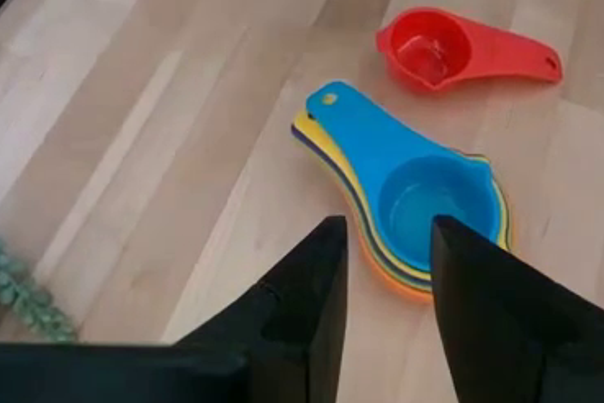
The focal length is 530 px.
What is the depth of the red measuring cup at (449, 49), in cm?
39.0
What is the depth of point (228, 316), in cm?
6.5
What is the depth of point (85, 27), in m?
0.410
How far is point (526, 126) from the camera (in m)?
0.368
